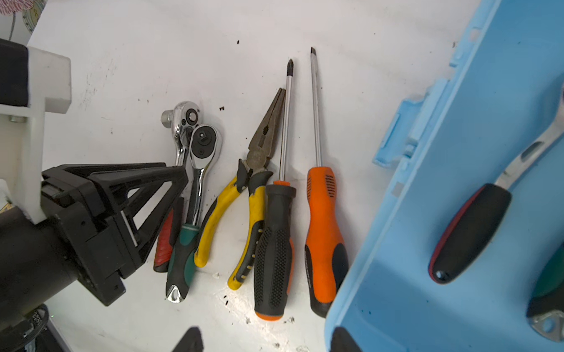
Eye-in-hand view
Measured from the camera, the spot at pixel (25, 241) is 14.6cm away.
The spot at pixel (125, 140) sits deeper in the scene than the spot at pixel (109, 210), by 13.7cm.
Of the spot at pixel (117, 116) and the spot at pixel (293, 350), the one farther from the camera is the spot at pixel (117, 116).
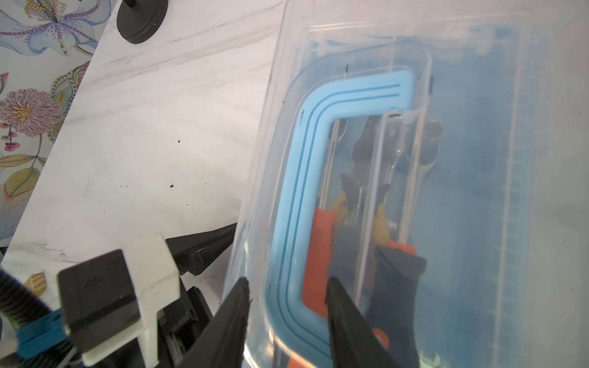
Measured from the camera, the spot at pixel (112, 329) is 10.5cm away.
The spot at pixel (86, 135) sits deeper in the scene than the spot at pixel (200, 44), by 6.1cm.
Of the spot at pixel (261, 137) and the spot at pixel (77, 35), the one farther from the camera is the spot at pixel (77, 35).
